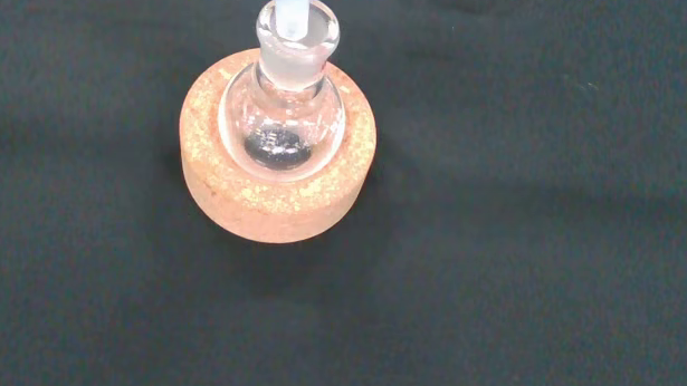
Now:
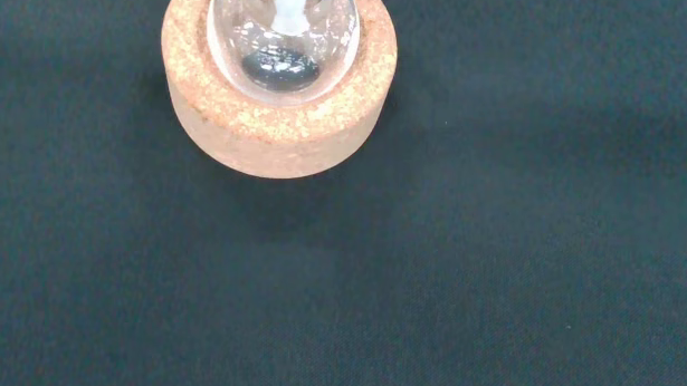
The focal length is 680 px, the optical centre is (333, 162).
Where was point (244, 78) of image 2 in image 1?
[247, 158]
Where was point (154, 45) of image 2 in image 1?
[170, 125]
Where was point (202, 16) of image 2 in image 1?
[214, 106]
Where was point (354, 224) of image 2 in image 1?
[336, 285]
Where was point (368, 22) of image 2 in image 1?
[352, 113]
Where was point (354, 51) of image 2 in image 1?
[340, 138]
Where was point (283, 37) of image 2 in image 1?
[282, 124]
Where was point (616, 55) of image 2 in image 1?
[563, 142]
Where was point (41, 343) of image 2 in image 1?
[67, 382]
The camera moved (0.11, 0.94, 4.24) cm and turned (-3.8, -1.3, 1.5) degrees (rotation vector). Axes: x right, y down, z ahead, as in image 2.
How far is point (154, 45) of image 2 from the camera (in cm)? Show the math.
In image 1: (170, 125)
Lens distortion: small
Without the rotation = (170, 125) rotated by (3.8, 1.3, -1.5) degrees = (184, 84)
Disparity in y = 84 − 45 = 39 px
Pixels from centre = 84 − 162 = -78 px
Depth = (focal length × move down − pixels from centre × move ahead) ÷ disparity = (680 × 0.94 − (-78) × 4.24) ÷ 39 = (639.2 − (-330.72)) ÷ 39 = 969.92 ÷ 39 = 24.9 cm
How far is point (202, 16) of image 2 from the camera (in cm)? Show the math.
In image 1: (214, 106)
Lens distortion: small
Without the rotation = (214, 106) rotated by (3.8, 1.3, -1.5) degrees = (227, 64)
Disparity in y = 64 − 16 = 48 px
Pixels from centre = 64 − 162 = -98 px
Depth = (focal length × move down − pixels from centre × move ahead) ÷ disparity = (680 × 0.94 − (-98) × 4.24) ÷ 48 = (639.2 − (-415.52)) ÷ 48 = 1054.72 ÷ 48 = 22.0 cm
